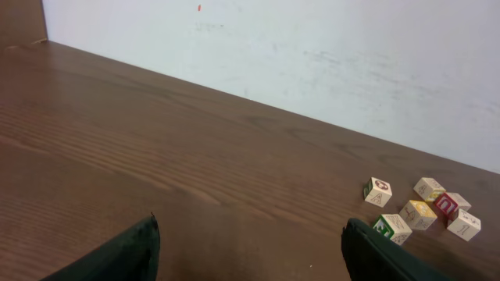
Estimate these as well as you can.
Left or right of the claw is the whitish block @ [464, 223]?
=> Right
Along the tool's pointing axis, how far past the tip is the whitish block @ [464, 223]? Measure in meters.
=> 0.212 m
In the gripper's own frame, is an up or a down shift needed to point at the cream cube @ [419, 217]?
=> Down
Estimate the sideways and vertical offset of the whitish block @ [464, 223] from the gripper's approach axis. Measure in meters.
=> 0.316 m right; 0.203 m down
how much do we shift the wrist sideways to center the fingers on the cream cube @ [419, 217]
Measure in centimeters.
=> 23.8 cm right
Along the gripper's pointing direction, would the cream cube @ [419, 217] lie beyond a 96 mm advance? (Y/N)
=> Y
